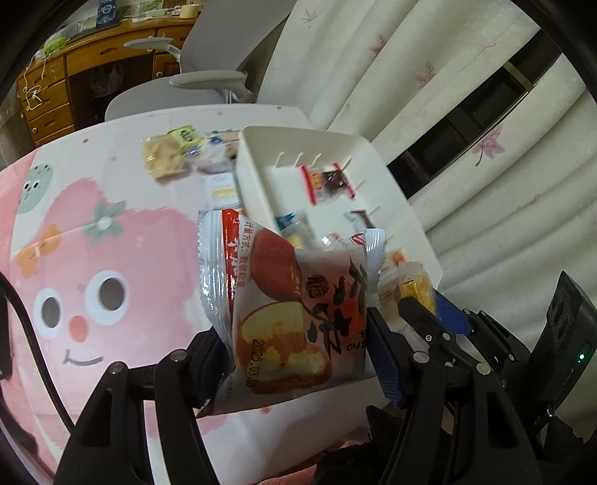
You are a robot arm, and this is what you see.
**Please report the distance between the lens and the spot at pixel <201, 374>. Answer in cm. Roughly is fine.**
approximately 7 cm

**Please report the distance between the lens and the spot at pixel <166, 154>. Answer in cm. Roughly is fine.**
approximately 28 cm

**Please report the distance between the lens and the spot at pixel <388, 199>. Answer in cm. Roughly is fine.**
approximately 37 cm

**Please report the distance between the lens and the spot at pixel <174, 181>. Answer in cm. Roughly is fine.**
approximately 30 cm

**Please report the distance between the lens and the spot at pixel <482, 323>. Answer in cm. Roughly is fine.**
approximately 14 cm

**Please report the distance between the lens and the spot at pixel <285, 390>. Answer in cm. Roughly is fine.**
approximately 9 cm

